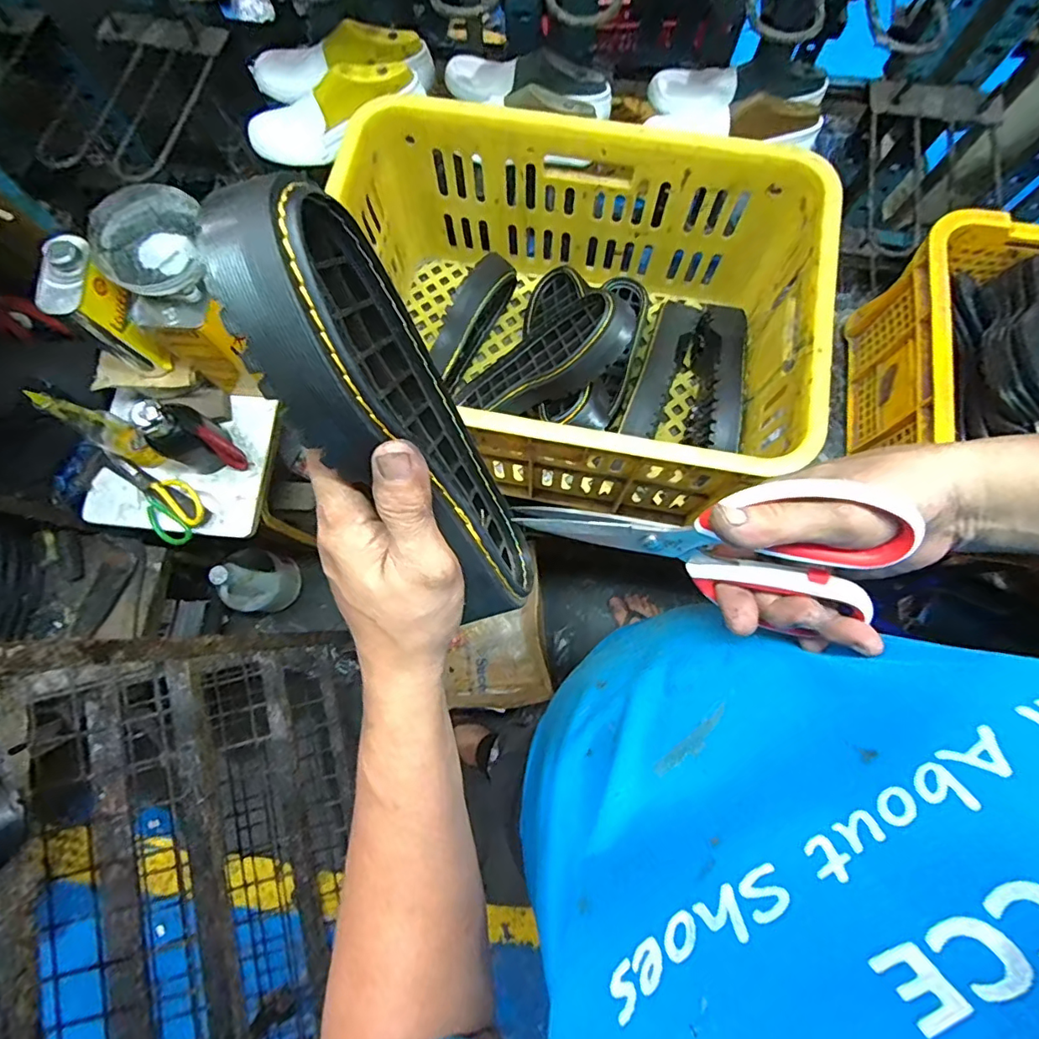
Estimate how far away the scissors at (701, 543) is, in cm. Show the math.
Edge pixels: (518, 507), (894, 566)
True size across the view ≈ 22.5 cm
Size in the image = sqrt((894 - 518)^2 + (566 - 507)^2) = 381 px
Focal length ≈ 530 px
Distance from the camera = focal length * true size / size in the image = 530 * 22.5 / 381 = 31.3 cm
